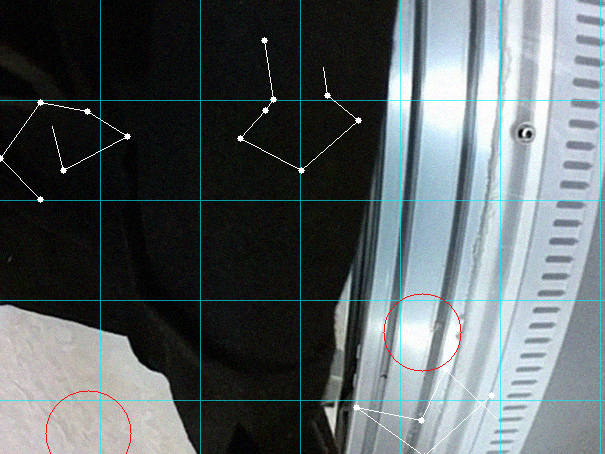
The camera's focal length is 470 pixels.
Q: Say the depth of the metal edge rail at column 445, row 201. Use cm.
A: 24.4 cm
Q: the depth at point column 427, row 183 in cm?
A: 24.2 cm
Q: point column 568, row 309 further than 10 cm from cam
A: Yes
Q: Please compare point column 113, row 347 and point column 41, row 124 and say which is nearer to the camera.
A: Point column 41, row 124
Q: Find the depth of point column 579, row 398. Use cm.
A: 28.0 cm
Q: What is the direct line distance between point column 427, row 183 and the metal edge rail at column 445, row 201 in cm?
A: 1.4 cm
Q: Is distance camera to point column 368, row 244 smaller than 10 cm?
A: No
